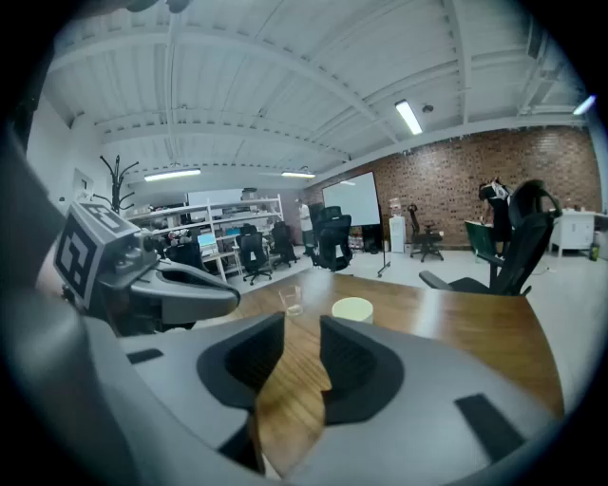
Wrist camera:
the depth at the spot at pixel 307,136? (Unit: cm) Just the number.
272.0
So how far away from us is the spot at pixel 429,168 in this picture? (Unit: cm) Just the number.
245.6
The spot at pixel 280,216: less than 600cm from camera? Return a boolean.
true
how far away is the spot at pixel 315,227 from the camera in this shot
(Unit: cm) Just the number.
177.9
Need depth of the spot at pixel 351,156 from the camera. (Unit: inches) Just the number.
155.1
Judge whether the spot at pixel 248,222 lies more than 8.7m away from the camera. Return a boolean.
false
